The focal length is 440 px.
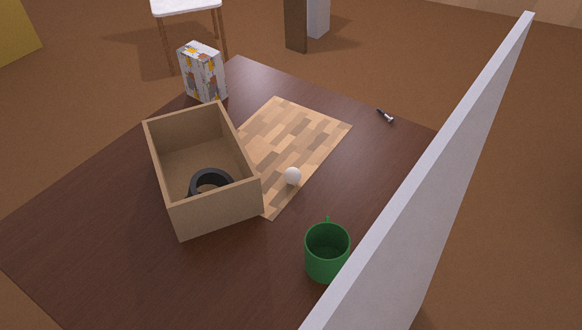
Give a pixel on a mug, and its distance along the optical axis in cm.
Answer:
(326, 247), 93.4 cm

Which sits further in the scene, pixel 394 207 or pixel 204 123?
pixel 204 123

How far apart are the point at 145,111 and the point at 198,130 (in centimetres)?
175.3

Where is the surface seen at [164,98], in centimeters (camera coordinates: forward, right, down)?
(282.8, -82.2, -43.0)

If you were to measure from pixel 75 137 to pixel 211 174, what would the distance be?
1.94 meters

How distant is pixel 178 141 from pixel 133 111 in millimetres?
1770

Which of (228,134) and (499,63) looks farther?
(228,134)

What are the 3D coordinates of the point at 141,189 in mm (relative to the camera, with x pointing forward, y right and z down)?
(1073, -368, 60)

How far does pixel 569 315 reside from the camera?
1739 millimetres

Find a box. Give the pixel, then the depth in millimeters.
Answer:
(202, 71), 1207 millimeters

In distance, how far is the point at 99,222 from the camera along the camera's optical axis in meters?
1.01

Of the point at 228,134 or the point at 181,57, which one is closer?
the point at 228,134

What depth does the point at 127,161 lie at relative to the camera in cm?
114.2

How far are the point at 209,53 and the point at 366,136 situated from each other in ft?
1.60

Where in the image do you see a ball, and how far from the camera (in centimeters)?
(292, 175), 103.5 centimeters

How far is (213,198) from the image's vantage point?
905 mm

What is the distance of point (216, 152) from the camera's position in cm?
114.9

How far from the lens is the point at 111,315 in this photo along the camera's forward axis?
847 millimetres

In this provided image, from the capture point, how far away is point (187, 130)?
3.698 feet

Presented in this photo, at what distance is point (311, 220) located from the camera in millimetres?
990
